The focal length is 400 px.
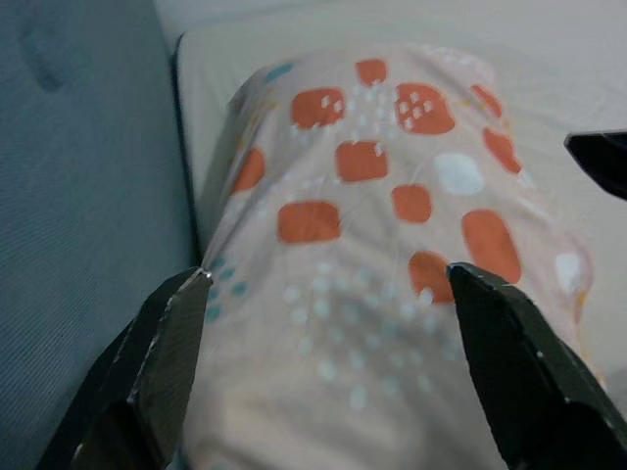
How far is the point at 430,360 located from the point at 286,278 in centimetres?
12.4

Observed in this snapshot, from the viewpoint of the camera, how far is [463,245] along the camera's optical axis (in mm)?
340

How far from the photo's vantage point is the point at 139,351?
73 millimetres

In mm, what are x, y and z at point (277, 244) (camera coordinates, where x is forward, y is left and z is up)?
(349, 34, -9)

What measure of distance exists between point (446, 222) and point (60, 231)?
28.9 cm

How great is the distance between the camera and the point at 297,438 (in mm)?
250

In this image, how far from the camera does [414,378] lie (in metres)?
0.28

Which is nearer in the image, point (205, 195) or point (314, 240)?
point (314, 240)

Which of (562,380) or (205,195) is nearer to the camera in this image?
(562,380)

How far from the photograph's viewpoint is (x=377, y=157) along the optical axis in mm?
396

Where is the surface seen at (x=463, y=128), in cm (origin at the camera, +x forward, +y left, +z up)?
(42.8, -15.8, 11.3)

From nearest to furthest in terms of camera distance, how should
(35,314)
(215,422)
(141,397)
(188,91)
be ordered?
(141,397) < (35,314) < (215,422) < (188,91)

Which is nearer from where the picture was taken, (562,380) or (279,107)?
(562,380)

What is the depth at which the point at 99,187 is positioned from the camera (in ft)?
0.66

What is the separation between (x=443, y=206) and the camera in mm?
360

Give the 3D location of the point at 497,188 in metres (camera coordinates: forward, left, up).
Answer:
(0.384, -0.174, 0.044)

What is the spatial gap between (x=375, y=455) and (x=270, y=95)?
0.40 m

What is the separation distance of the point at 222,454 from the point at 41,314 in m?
0.14

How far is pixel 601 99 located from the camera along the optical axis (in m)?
0.65

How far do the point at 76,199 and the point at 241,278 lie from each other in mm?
165

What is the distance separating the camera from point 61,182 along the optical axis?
0.532ft

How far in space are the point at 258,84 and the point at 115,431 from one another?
1.769ft

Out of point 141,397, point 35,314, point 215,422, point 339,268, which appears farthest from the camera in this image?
point 339,268
